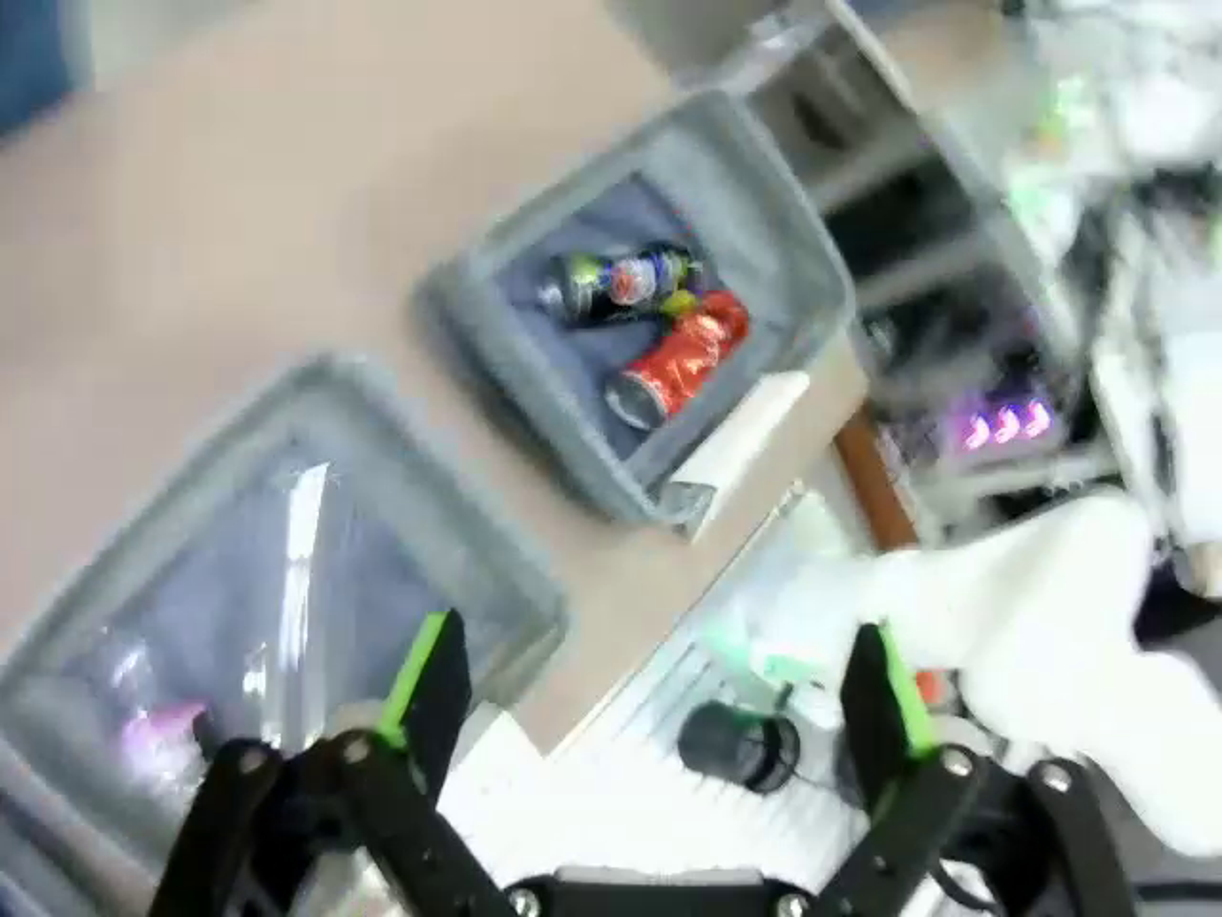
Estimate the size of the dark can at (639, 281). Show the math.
Actual size ≈ 12.5 cm
Endpoints: (538, 295), (699, 274)
Size in pixels = √((699 − 538)² + (295 − 274)²) = 162 px
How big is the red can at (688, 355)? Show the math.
Actual size ≈ 13.1 cm
Endpoints: (621, 417), (743, 306)
Size in pixels = √((743 − 621)² + (417 − 306)²) = 165 px
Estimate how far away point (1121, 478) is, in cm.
135.2
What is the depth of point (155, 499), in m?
0.282
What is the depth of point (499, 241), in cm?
45.6
